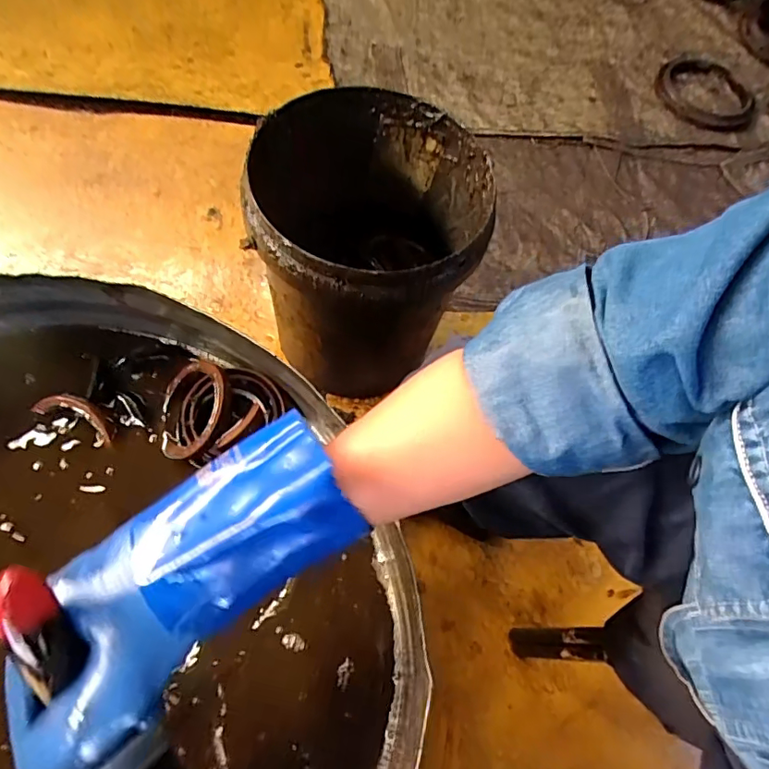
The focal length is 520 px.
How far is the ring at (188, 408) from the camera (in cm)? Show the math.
Edge pixels: (203, 358), (182, 460)
Real size ~ 9.0 cm
Size in pixels = sqrt((203 - 182)**2 + (460 - 358)**2) = 104 px
Distance from the camera = focal length * real size / size in pixels = 520 * 9.0 / 104 = 45.0 cm
